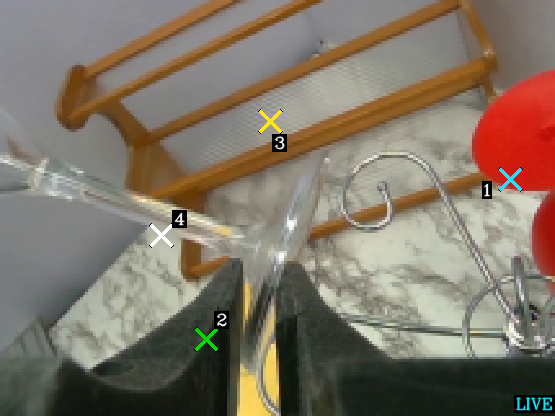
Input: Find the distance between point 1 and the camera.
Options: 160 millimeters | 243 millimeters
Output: 243 millimeters
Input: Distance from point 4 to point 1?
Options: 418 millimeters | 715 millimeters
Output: 715 millimeters
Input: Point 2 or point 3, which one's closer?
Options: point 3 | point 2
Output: point 2
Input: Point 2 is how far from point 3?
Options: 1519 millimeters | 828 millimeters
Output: 828 millimeters
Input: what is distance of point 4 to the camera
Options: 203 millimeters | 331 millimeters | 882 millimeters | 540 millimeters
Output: 882 millimeters
